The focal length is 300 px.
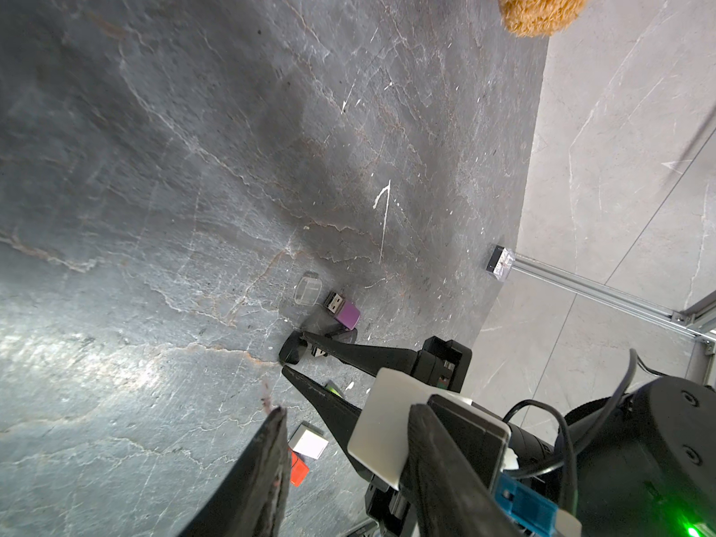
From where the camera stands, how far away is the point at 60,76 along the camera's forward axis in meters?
0.080

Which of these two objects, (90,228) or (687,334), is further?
(687,334)

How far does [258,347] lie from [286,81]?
13.7 cm

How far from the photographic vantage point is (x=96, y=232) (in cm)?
10.0

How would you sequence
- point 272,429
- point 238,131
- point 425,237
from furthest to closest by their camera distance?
point 425,237 > point 238,131 > point 272,429

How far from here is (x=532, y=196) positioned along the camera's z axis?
733mm

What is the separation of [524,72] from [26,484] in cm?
54.0

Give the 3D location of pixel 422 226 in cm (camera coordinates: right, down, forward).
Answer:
(6.5, -4.1, 30.8)

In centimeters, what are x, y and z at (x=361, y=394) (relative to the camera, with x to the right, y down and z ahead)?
(0.4, 13.1, 34.3)

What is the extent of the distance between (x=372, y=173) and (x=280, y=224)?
0.081 meters

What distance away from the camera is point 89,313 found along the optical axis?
0.108 metres

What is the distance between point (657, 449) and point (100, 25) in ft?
0.808

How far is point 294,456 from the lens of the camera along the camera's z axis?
25.6 centimetres

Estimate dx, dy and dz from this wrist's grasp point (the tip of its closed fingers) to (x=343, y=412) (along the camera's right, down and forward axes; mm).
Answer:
(-6, 31, 80)

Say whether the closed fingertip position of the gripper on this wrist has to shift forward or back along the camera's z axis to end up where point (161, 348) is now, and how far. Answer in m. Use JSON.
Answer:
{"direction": "forward", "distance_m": 0.037}

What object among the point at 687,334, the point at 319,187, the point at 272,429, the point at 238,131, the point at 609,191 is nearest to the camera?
the point at 272,429

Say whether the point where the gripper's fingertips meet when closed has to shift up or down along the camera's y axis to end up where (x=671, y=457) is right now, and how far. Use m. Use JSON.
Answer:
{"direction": "down", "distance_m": 0.024}

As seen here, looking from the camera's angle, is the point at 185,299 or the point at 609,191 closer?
the point at 185,299

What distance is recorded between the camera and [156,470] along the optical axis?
158mm

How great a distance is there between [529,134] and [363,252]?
0.458 meters

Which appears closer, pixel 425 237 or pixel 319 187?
pixel 319 187

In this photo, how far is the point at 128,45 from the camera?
3.49 inches

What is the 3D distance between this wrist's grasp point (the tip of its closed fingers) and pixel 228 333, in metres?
0.094

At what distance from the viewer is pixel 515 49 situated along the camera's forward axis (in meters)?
0.336

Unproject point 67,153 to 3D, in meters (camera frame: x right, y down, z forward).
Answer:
(-0.088, -0.033, 0.087)

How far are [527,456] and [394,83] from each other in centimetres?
22.5

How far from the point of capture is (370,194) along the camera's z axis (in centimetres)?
21.7
